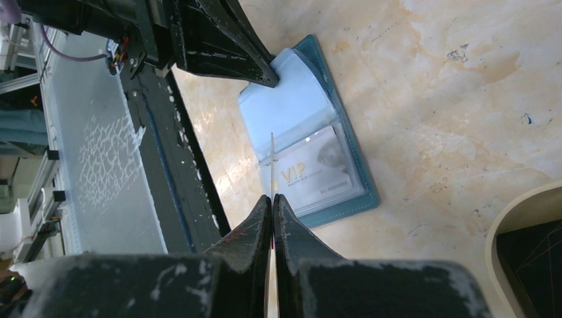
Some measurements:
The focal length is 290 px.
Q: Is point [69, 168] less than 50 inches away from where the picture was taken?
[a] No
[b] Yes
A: b
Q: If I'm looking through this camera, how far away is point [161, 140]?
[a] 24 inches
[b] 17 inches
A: b
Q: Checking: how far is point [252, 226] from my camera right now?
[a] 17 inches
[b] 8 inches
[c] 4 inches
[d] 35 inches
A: c
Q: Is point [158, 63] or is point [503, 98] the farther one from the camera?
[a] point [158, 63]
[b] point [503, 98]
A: a
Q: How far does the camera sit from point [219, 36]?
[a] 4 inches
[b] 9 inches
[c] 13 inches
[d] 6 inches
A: b
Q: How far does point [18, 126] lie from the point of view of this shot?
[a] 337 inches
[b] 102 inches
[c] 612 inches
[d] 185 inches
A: b
